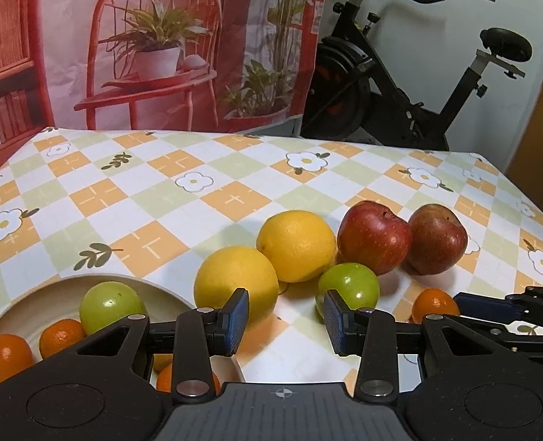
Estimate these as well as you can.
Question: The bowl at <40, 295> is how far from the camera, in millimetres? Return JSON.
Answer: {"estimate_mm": 177}

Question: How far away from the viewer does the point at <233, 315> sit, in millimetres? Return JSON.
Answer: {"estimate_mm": 116}

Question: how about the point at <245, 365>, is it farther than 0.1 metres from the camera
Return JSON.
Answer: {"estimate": true}

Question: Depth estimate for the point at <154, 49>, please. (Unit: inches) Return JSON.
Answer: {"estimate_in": 27.9}

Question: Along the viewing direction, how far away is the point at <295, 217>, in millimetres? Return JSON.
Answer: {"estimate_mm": 234}

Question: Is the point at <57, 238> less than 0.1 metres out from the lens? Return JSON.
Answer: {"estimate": false}

